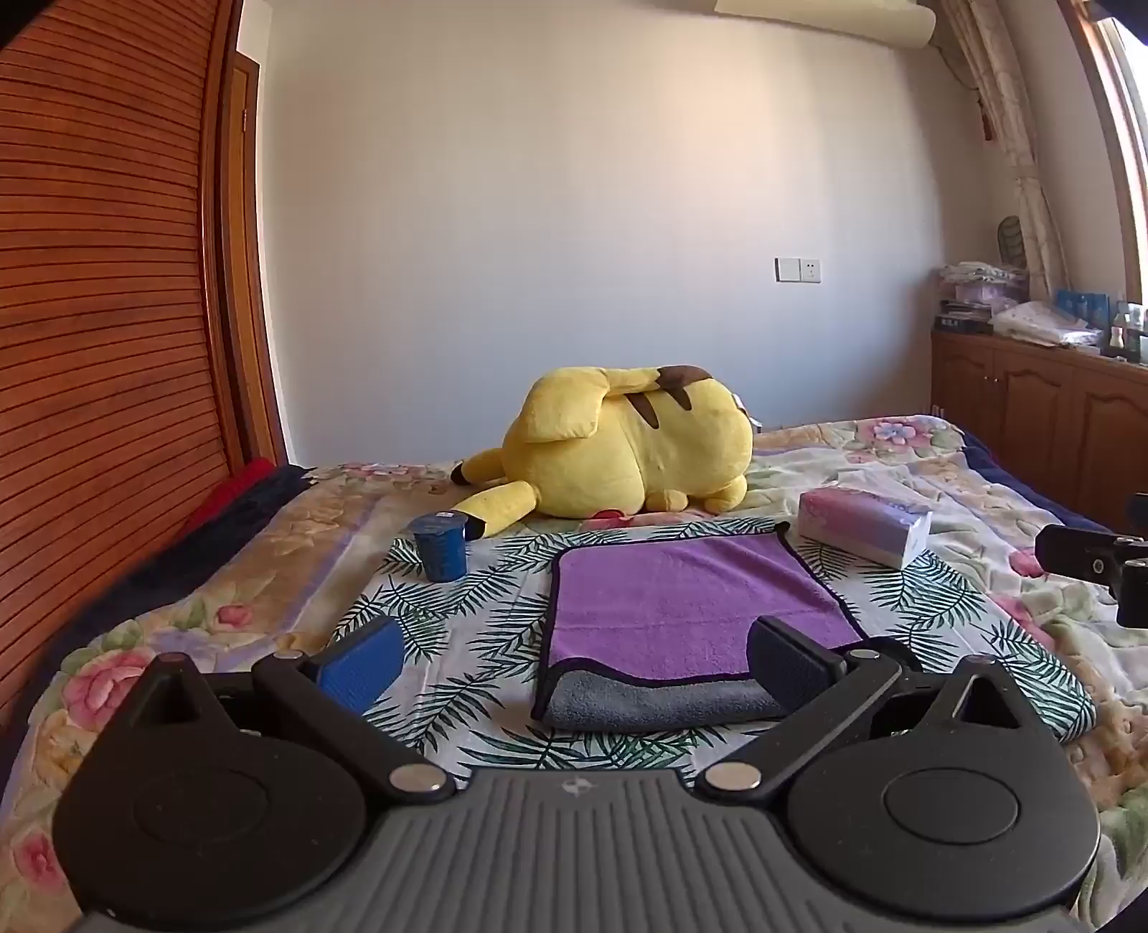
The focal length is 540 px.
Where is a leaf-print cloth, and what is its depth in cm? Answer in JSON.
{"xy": [460, 611], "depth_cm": 52.9}
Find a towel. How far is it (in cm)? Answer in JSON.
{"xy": [689, 618], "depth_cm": 48.2}
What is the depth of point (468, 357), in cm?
175.3
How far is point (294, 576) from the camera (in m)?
0.608
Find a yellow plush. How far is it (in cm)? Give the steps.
Position in the image: (625, 453)
Endpoints: (502, 443), (752, 441)
Size in pixels = sqrt((752 - 502)**2 + (443 - 441)**2) = 250 px
Physical size ~ 37.9 cm
Distance = focal length * physical size / size in pixels = 540 * 37.9 / 250 = 81.9 cm
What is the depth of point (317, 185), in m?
1.521
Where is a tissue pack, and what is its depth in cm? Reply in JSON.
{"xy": [865, 524], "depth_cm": 55.1}
